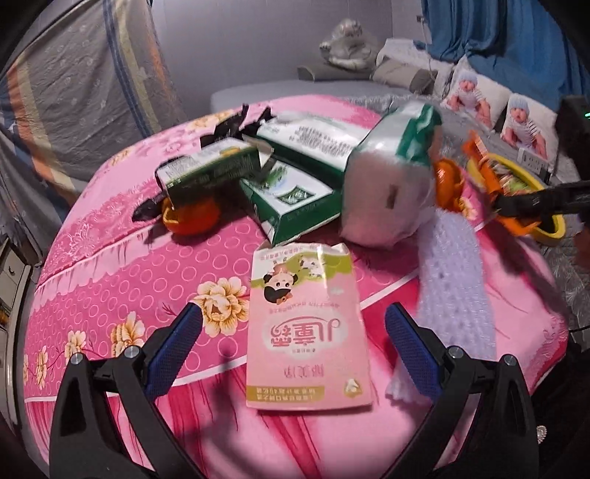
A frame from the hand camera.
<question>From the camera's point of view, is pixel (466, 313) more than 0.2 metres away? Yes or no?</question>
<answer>No.</answer>
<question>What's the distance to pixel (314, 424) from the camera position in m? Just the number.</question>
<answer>0.092</answer>
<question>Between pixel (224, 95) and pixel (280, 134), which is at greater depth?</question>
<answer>pixel (224, 95)</answer>
